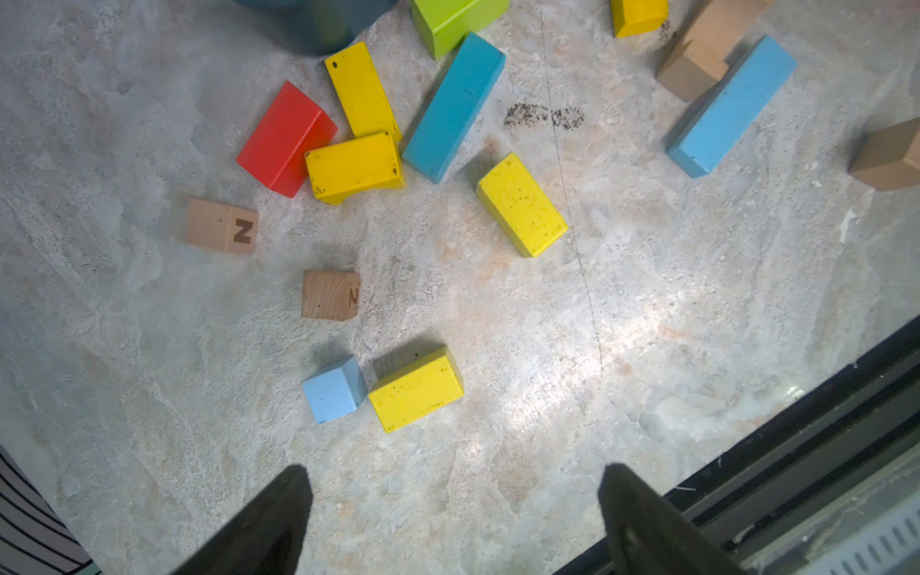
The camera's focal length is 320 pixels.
Where does the red block near [295, 128] sit, left or right, with respect to the gripper? left
I need the offset from my fingertips to the small yellow block near [352, 166] along my own left/right, up/down and forward/back axes. Report lengths in centimeters. No need to be exact. Don't use digits. left: six centimetres, then up: six centimetres, then forward: fifteen centimetres
Would the gripper still be short of the red block near [295, 128] after advancing 32 centimetres in the direction it points? Reply YES or NO. NO
The red block near [295, 128]: does the gripper go up or down in its camera picture to point straight at it? up
